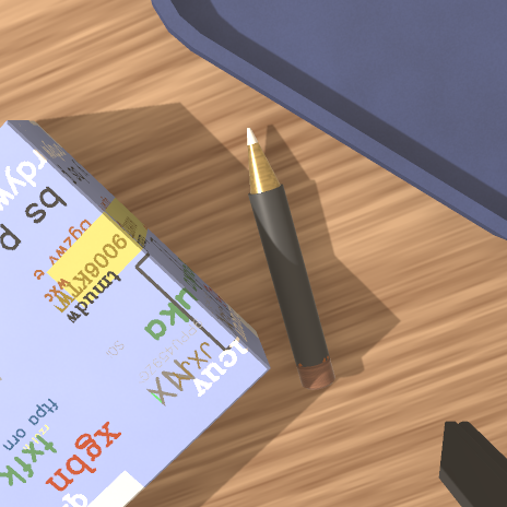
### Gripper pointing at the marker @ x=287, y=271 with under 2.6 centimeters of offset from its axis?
No

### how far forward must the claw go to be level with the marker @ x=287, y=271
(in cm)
11 centimeters

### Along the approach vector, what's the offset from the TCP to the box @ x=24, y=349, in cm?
9 centimeters

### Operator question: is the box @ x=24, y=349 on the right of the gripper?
No

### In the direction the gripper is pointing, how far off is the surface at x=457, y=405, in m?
0.12 meters

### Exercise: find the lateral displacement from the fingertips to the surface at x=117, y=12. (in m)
0.02 meters left

